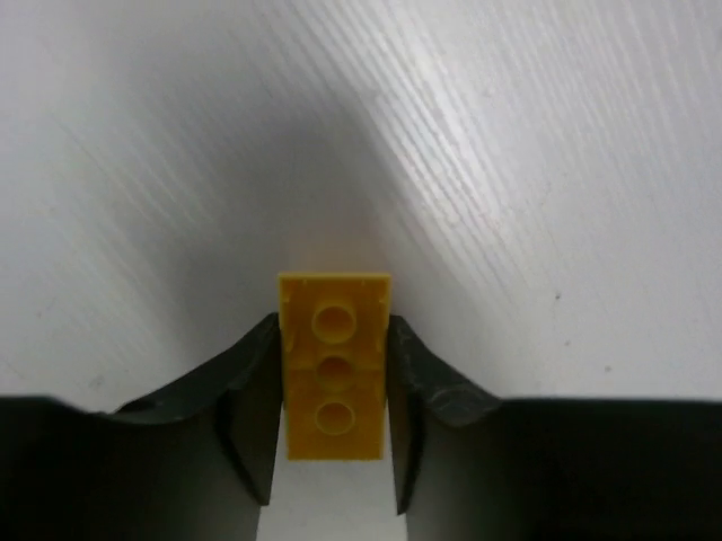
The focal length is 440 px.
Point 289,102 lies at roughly 0.129 m from the camera.
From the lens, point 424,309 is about 0.152 m away.
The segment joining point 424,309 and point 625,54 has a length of 0.098 m.
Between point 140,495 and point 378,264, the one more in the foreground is point 140,495.
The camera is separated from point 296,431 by 0.134 m.
